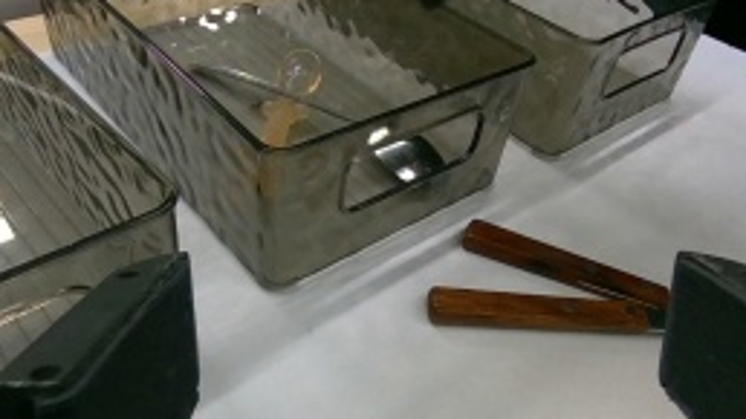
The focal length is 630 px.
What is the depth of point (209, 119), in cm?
24.8
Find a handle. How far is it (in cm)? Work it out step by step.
Pixel: (461, 307)
Edges: (428, 305), (648, 316)
Apparent size = sqrt((648 - 428)^2 + (316 - 305)^2) = 220 px
True size ≈ 9.9 cm
Depth = focal length * true size / apparent size = 630 * 9.9 / 220 = 28.4 cm
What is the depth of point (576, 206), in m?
0.346
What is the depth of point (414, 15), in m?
0.349
